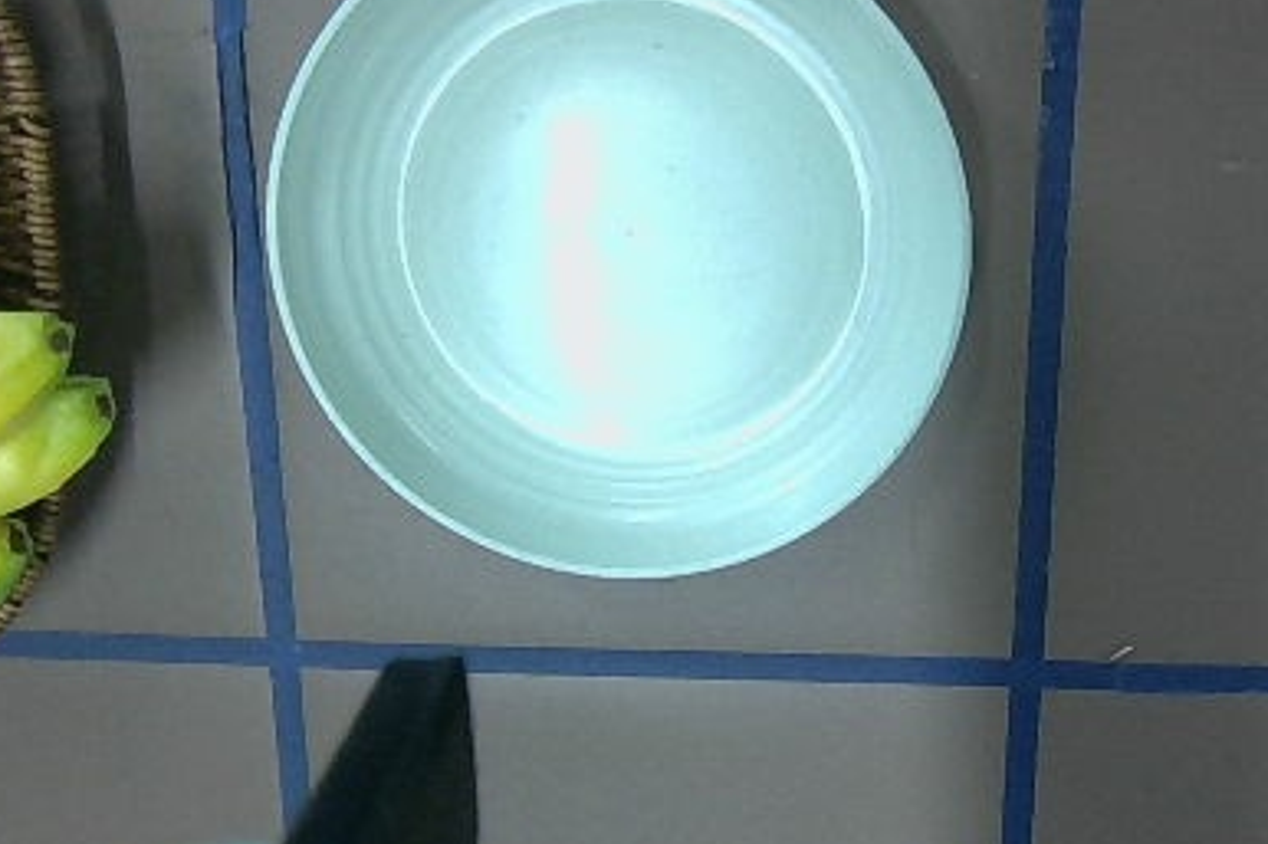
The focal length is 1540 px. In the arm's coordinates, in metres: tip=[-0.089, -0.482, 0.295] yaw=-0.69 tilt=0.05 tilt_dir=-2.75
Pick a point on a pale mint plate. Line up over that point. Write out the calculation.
Pale mint plate: pixel (615, 231)
Where the gripper would land: (907, 200)
Error right in the picture ≈ -0.084 m
Error up in the picture ≈ -0.010 m
Picture right, in the arm's axes = (cos(yaw), sin(yaw)) = (cos(-0.69), sin(-0.69)) = (0.771, -0.637)
Picture up, in the arm's axes = (-sin(yaw), cos(yaw)) = (0.637, 0.771)
Move = error right × picture right + error up × picture up = -0.084 × (0.771, -0.637) + (-0.010) × (0.637, 0.771) = (-0.071, 0.046) m
Goal = tip + move = (-0.089, -0.482) + (-0.071, 0.046) = (-0.160, -0.436) m
Distance to move = √((-0.071)² + 0.046²) = 0.085 m
Lined up to begin with (within 0.02 m)? 0.085 ≥ 0.02, so no
